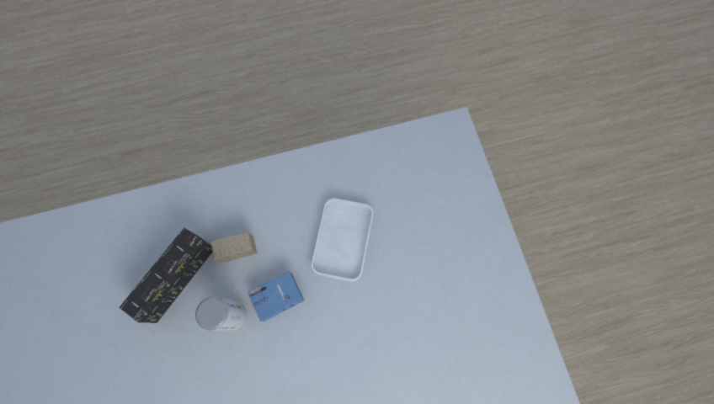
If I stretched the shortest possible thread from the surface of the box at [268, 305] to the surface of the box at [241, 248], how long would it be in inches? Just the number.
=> 2.6
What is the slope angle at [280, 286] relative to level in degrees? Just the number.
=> 0
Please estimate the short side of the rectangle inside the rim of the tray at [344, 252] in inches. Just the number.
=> 3.6
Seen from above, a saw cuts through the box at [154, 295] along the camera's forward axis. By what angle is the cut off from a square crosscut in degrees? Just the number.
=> 56
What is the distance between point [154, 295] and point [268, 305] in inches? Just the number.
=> 7.8
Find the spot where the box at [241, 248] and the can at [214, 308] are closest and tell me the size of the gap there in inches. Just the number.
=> 3.1
